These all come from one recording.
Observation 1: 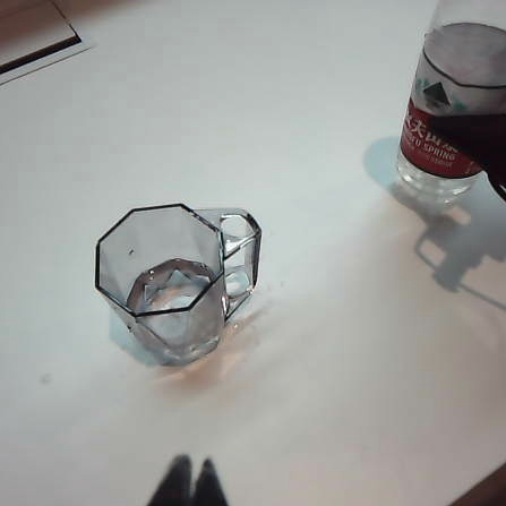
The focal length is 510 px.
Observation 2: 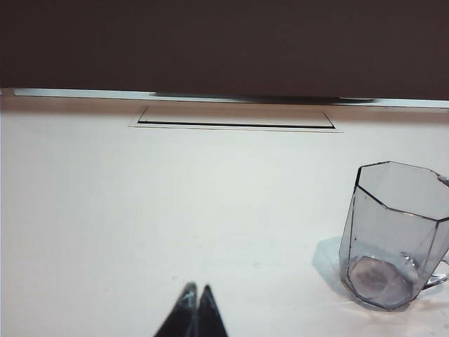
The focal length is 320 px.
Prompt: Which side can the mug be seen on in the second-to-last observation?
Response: left

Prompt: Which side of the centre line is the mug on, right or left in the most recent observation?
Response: right

